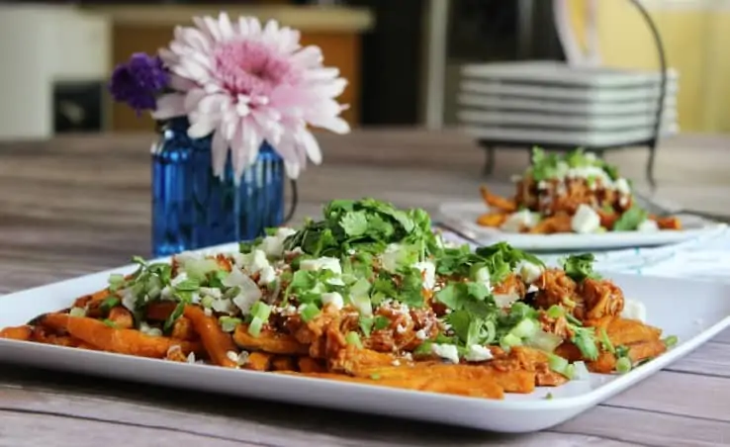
In camera coordinates, the pink daisy flower at (250, 90) has a depth of 1098 millimeters.
Of the sweet potato fry at (422, 384) and the blue glass vase, the camera is closer to the sweet potato fry.
Seen from the camera, the stacked white plate at (564, 103) lies at a depth of 1526 millimeters.
By my estimate, the loaded sweet potato fries at (570, 200) are 1189 millimeters from the camera.
In camera coordinates, the spot at (199, 288) has a depth of 875 millimeters.
The loaded sweet potato fries at (570, 200) and the blue glass vase at (209, 194) sit about 223 millimeters from each other.
The actual distance between the pink daisy flower at (250, 90) and the sweet potato fry at (422, 384) is close to 339 millimeters.
The distance between the lens and the spot at (466, 263) is 900 millimeters.
